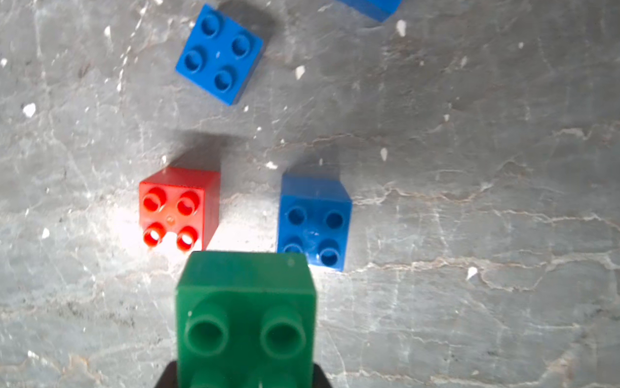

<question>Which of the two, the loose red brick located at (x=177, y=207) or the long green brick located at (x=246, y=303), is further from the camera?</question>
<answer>The loose red brick</answer>
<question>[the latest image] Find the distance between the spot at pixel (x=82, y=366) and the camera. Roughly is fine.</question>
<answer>208 mm</answer>
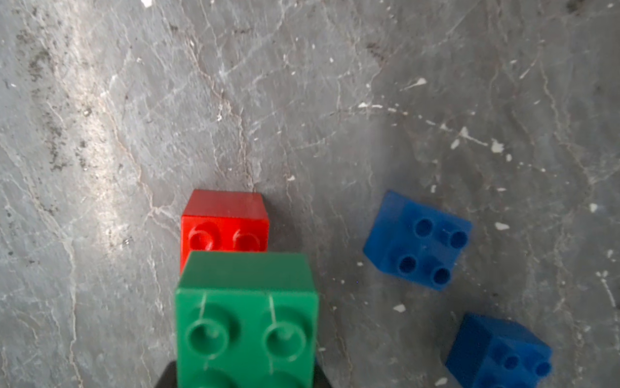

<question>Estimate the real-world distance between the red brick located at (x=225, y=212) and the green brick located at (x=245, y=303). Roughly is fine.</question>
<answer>58 mm</answer>
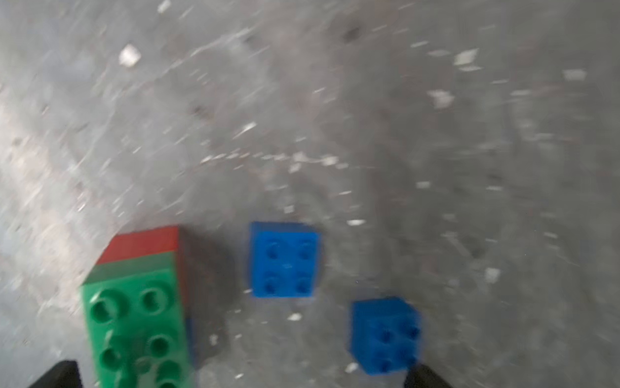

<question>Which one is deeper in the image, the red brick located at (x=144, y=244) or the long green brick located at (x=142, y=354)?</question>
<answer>The red brick</answer>
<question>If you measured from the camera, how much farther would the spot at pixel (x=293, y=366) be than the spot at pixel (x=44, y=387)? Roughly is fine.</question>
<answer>126 mm</answer>
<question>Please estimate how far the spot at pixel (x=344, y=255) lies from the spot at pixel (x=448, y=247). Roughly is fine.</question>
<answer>68 mm</answer>
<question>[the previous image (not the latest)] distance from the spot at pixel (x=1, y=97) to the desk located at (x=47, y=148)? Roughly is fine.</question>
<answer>27 mm</answer>
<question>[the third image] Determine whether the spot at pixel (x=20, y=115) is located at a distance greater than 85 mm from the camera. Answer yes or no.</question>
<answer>Yes</answer>
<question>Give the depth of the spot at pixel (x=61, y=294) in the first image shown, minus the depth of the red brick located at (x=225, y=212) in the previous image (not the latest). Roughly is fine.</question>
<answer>73 mm</answer>
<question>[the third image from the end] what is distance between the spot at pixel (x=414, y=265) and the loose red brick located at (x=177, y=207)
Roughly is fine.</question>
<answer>134 mm</answer>
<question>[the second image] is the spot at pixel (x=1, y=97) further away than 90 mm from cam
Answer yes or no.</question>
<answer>Yes</answer>
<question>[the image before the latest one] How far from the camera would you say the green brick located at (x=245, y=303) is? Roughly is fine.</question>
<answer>68 mm</answer>
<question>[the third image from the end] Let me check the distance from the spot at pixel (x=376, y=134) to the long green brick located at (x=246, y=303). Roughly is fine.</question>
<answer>133 mm</answer>
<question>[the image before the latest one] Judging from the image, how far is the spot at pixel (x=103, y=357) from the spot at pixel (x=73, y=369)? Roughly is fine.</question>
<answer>17 mm</answer>
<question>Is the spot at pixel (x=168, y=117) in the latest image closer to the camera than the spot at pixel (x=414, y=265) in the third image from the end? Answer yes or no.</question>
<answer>Yes</answer>
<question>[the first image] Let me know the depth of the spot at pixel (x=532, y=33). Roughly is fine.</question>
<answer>175 mm</answer>
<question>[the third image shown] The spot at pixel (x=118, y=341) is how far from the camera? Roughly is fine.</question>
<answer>105 mm</answer>
